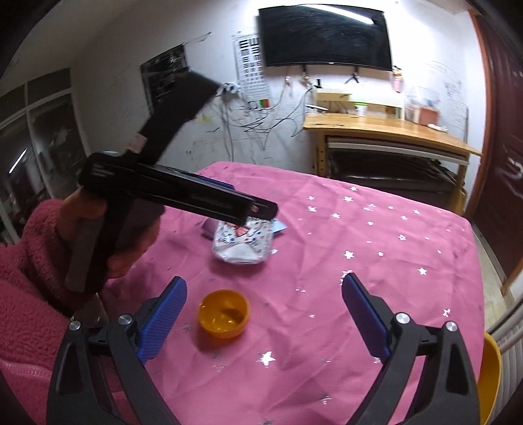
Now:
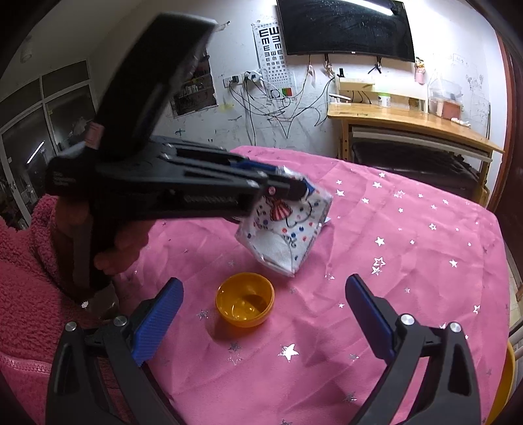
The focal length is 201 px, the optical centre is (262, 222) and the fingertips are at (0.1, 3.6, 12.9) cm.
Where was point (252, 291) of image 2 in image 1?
[230, 305]
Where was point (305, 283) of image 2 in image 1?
[278, 296]
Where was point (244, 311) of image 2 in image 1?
[223, 324]
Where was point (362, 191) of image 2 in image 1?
[334, 206]
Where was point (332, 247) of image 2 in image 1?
[303, 262]
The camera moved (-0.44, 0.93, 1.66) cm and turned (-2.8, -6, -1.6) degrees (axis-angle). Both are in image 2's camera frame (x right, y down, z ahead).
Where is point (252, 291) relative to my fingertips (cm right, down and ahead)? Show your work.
In image 1: (230, 305)
Lens distortion: small
Corrected for the turn = (230, 305) rotated by (2.8, 6, 1.6) degrees = (250, 292)
Shift in x = 250 - 252 = -2 px, too small to triangulate
Depth by eye ≈ 15.0 cm
Right of the camera ≈ -0.8 cm
Down from the camera ≈ 5.3 cm
From the fingertips = (right, down, depth) - fingertips = (-0.8, 5.3, 15.0) - (0.1, 3.6, 12.9) = (-0.9, 1.7, 2.1) cm
If I closed now, would that point be between the fingertips? no
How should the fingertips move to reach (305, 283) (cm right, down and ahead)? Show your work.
In image 1: (278, 296)
Lens distortion: small
Corrected for the turn = (278, 296) rotated by (2.8, 6, 1.6) degrees = (297, 287)
Shift in x = 297 - 305 = -8 px, too small to triangulate
Depth by eye ≈ 15.8 cm
Right of the camera ≈ 3.5 cm
Down from the camera ≈ 5.0 cm
From the fingertips = (right, down, depth) - fingertips = (3.5, 5.0, 15.8) - (0.1, 3.6, 12.9) = (3.4, 1.4, 2.9) cm
If I closed now, would that point be between the fingertips? no
